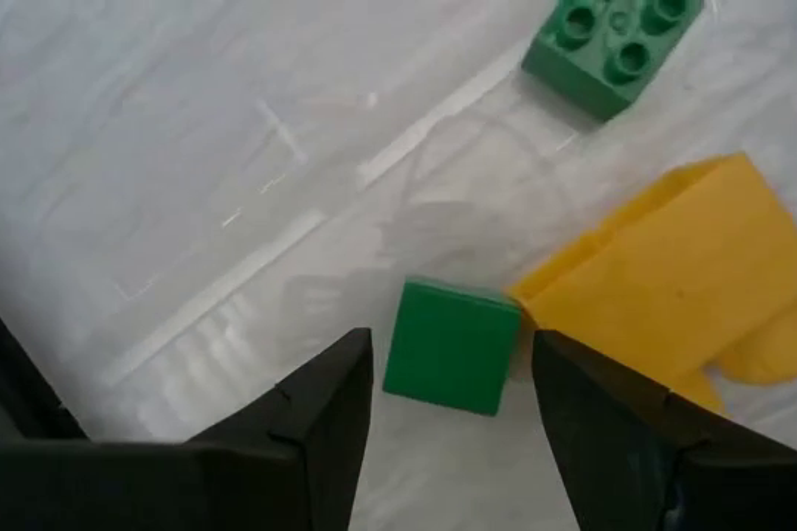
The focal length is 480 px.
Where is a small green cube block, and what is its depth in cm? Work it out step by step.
Position in the image: (453, 348)
Edges: (437, 405), (466, 289)
Apparent size = sqrt((466 - 437)^2 + (405 - 289)^2) = 120 px
Actual size: about 3.0 cm
Depth = focal length * actual size / apparent size = 480 * 3.0 / 120 = 12.0 cm
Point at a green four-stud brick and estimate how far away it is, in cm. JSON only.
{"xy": [610, 44], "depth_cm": 12.3}
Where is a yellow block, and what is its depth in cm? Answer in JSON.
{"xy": [687, 280], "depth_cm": 11.0}
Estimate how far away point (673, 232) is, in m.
0.112
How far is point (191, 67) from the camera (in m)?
0.154
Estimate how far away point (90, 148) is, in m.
0.158
